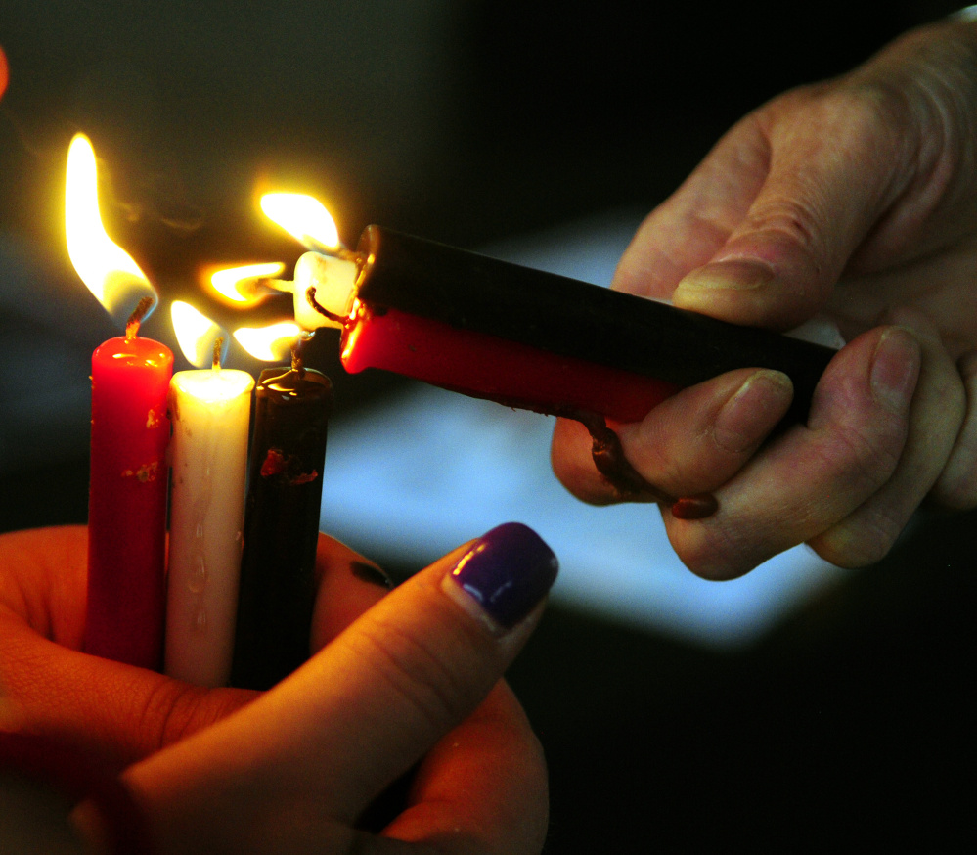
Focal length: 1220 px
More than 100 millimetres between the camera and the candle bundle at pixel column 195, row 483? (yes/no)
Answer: yes
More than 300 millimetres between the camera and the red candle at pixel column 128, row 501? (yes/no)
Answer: no
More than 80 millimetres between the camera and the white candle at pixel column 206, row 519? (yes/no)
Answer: yes
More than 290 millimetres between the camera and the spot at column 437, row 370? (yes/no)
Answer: no
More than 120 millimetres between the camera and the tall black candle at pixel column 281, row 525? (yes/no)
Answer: yes
